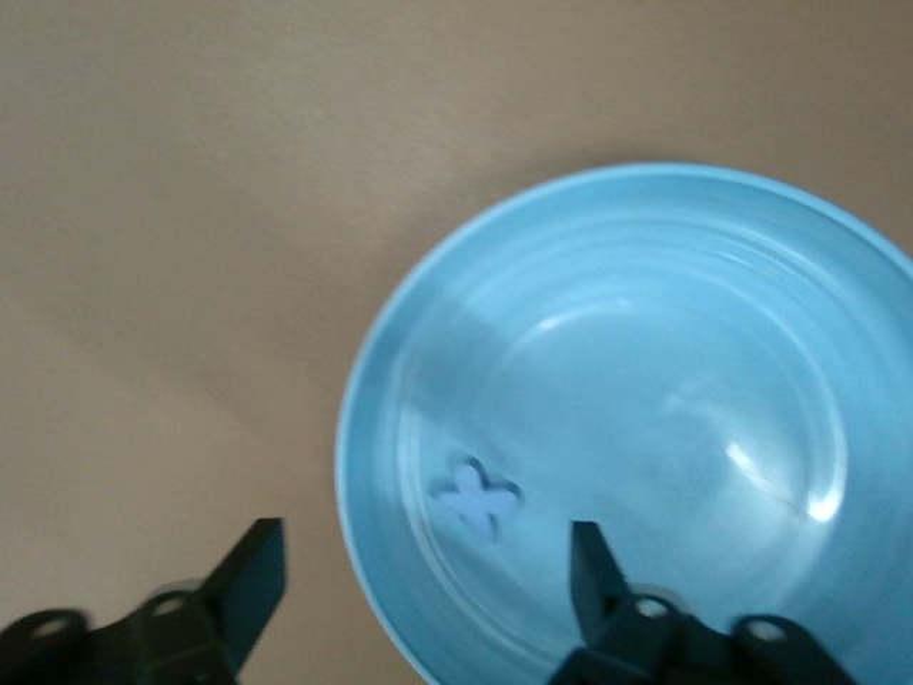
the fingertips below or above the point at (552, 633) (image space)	above
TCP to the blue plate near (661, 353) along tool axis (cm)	3.0
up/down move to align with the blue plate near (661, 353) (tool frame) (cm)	5.8 up
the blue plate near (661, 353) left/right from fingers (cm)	7.9 right
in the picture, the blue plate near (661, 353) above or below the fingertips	above
